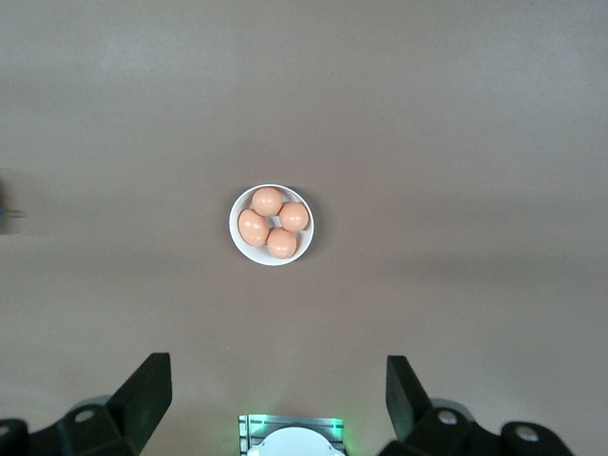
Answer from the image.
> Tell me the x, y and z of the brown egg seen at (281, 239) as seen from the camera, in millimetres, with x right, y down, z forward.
(-35, 15, 523)
